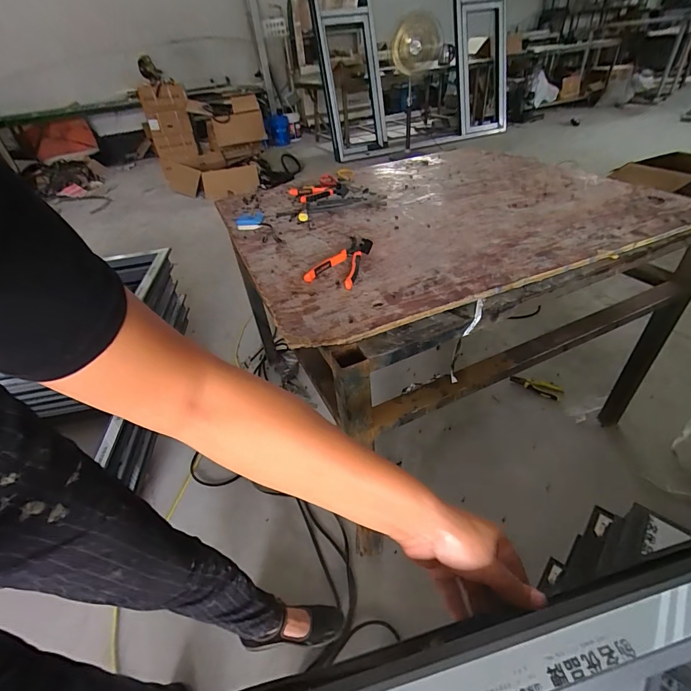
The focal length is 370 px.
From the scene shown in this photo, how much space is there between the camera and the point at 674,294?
86.5cm

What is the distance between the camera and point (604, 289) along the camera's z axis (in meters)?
1.69

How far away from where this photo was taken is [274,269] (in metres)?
0.78

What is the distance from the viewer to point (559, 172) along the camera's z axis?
1082mm

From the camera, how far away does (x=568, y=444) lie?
1.23 meters

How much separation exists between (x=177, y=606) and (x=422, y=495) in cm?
58.6

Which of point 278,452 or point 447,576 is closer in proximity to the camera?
point 278,452

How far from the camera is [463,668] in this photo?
0.772ft

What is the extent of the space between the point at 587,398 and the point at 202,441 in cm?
145.8

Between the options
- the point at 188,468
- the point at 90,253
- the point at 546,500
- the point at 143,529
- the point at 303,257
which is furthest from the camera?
the point at 188,468

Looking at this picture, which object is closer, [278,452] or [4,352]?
[4,352]

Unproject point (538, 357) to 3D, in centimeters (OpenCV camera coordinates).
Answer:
(41.6, 2.6, 78.9)

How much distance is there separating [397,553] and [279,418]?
890mm

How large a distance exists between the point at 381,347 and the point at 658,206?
776 millimetres

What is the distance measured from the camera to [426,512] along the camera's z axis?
0.30m

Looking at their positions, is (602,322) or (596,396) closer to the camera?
(602,322)

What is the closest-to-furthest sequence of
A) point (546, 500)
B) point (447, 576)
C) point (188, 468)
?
point (447, 576)
point (546, 500)
point (188, 468)

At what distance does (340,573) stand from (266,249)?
88.9 cm

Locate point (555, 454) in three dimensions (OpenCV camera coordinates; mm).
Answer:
(701, 363, 1219)

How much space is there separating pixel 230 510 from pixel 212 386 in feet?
3.32

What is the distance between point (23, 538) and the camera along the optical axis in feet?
1.35

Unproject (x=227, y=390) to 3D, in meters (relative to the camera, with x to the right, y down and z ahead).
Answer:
(-0.097, 0.037, 0.300)

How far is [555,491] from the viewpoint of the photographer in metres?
1.18
